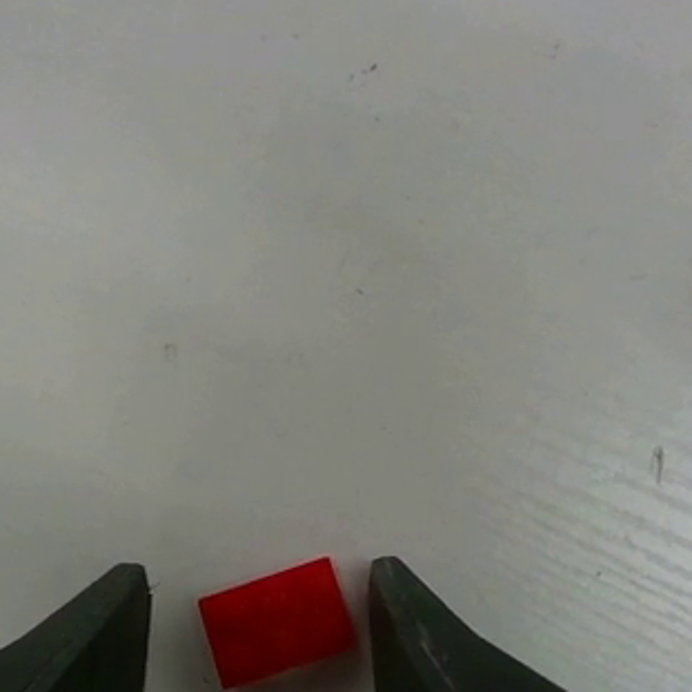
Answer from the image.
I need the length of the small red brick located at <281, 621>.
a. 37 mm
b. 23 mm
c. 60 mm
b
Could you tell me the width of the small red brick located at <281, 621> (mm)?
15 mm
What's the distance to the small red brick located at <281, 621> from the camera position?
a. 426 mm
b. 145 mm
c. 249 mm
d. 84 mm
b
